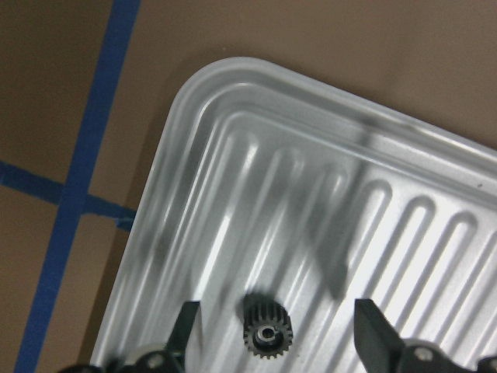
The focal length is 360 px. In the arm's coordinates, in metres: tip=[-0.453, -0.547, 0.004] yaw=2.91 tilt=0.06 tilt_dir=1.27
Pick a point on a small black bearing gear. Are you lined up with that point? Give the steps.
Small black bearing gear: pixel (268, 334)
Where the gripper would land: (277, 319)
Offset right in the picture: about -0.004 m
Offset up in the picture: about -0.005 m
Picture right, in the arm's axes = (cos(yaw), sin(yaw)) = (cos(2.91), sin(2.91)) = (-0.973, 0.230)
Picture up, in the arm's axes = (-sin(yaw), cos(yaw)) = (-0.230, -0.973)
Move = offset right * picture right + offset up * picture up = -0.004 * (-0.973, 0.230) + (-0.005) * (-0.230, -0.973) = (0.005, 0.004) m
Goal = tip + move = (-0.453, -0.547) + (0.005, 0.004) = (-0.448, -0.543) m
Distance to move = sqrt(0.005^2 + 0.004^2) = 0.006 m
Lined up (within 0.02 m)? 0.006 < 0.02, so yes
